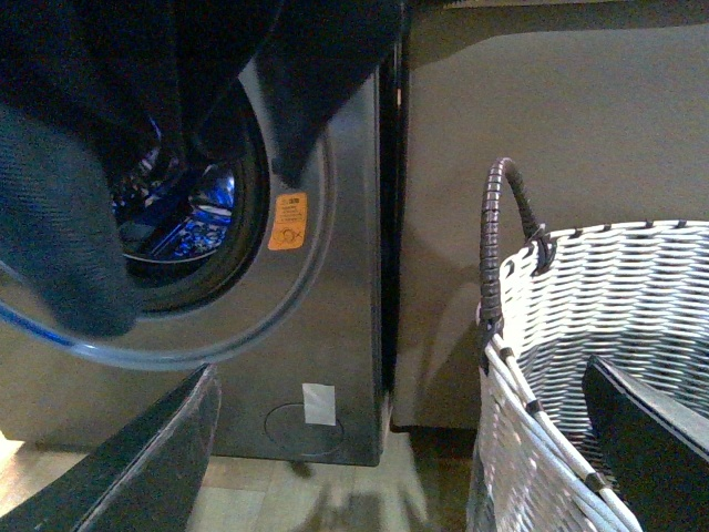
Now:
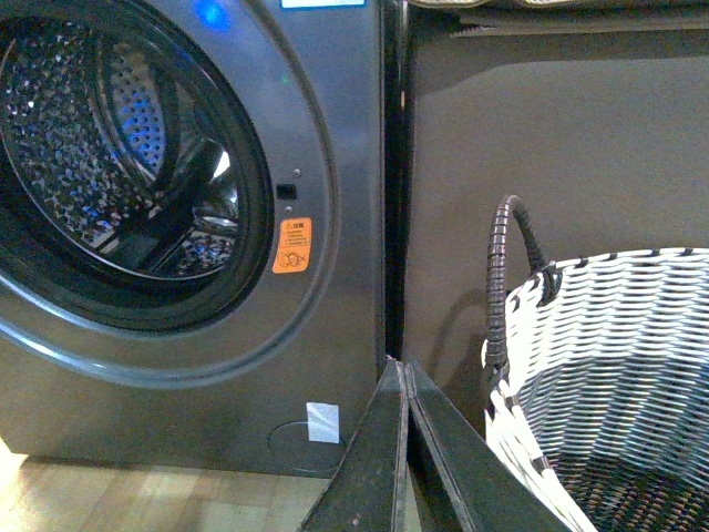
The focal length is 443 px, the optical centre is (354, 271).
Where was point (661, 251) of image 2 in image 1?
[655, 223]
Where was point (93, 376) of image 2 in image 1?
[90, 359]
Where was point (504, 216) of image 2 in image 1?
[498, 174]
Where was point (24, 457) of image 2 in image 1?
[20, 443]
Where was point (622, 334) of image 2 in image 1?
[616, 308]
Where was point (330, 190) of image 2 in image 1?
[326, 164]
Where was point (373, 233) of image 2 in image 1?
[369, 208]
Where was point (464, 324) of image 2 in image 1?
[460, 302]
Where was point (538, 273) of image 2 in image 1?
[533, 241]
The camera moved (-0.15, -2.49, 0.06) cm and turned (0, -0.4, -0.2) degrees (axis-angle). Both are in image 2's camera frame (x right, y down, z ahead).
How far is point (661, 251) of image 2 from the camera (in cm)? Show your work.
Match in image 1: (655, 223)
Lens distortion: small
Corrected for the turn = (655, 223) rotated by (0, 0.4, 0.2) degrees = (660, 224)
Disparity in y = 224 - 251 = -27 px
Pixels from centre = 224 - 271 = -47 px
Depth = (focal length * move down - pixels from centre * move ahead) / disparity = (443 * (-2.49) - (-47) * 0.06) / (-27) = (-1103.07 - (-2.82)) / (-27) = -1100.25 / (-27) = 40.8 cm
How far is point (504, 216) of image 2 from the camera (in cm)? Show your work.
Match in image 1: (498, 174)
Lens distortion: small
Corrected for the turn = (498, 174) rotated by (0, 0.4, 0.2) degrees = (502, 174)
Disparity in y = 174 - 216 = -42 px
Pixels from centre = 174 - 271 = -97 px
Depth = (focal length * move down - pixels from centre * move ahead) / disparity = (443 * (-2.49) - (-97) * 0.06) / (-42) = (-1103.07 - (-5.82)) / (-42) = -1097.25 / (-42) = 26.1 cm
